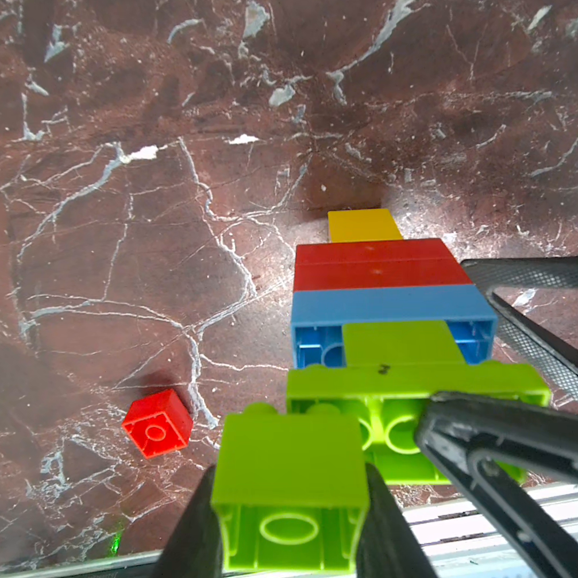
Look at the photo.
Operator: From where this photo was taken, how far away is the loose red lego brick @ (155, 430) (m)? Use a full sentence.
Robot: The loose red lego brick @ (155, 430) lies at roughly 0.256m from the camera.
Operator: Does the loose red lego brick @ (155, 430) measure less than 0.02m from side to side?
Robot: no
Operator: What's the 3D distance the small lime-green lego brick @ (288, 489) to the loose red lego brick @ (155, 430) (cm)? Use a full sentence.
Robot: The straight-line distance between the small lime-green lego brick @ (288, 489) and the loose red lego brick @ (155, 430) is 20.9cm.
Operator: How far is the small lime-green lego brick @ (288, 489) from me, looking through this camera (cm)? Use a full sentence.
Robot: The z-distance from the camera to the small lime-green lego brick @ (288, 489) is 7.8cm.
